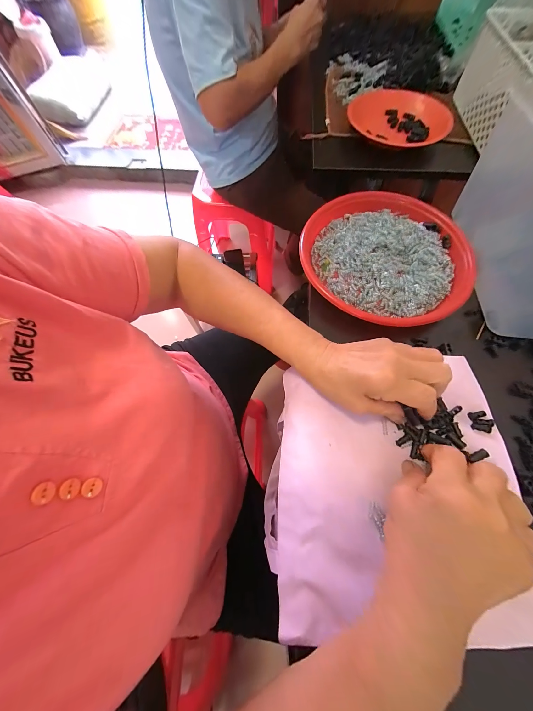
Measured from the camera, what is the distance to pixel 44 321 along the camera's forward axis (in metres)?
0.16

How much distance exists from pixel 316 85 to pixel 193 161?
3.709 ft

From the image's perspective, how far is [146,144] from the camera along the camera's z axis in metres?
1.73

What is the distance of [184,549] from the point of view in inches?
7.93

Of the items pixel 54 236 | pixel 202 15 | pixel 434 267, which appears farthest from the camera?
pixel 202 15

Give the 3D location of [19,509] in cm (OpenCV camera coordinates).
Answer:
(-14.0, 8.7, 13.1)

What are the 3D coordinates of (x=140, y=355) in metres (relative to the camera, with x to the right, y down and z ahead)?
(-0.116, 0.000, 0.212)

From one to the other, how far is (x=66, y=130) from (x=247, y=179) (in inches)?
81.03

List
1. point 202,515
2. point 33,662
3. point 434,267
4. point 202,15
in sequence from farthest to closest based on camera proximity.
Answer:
1. point 202,15
2. point 434,267
3. point 202,515
4. point 33,662

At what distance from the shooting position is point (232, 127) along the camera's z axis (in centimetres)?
62.0

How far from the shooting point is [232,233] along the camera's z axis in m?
1.55

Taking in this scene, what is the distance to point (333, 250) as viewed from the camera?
352mm

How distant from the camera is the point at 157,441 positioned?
0.665 feet

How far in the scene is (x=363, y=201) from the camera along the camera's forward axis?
14.79 inches

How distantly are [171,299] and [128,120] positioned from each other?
8.303ft

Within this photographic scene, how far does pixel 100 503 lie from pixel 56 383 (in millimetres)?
89

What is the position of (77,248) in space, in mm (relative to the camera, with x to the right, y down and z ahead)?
(-154, -87, 188)

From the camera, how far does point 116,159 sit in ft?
5.75

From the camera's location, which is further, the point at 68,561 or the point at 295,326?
the point at 295,326

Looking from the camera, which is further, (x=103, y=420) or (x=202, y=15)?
(x=202, y=15)

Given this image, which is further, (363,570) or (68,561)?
(363,570)

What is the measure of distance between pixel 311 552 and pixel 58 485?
21.7cm

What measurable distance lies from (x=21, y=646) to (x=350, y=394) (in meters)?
0.25
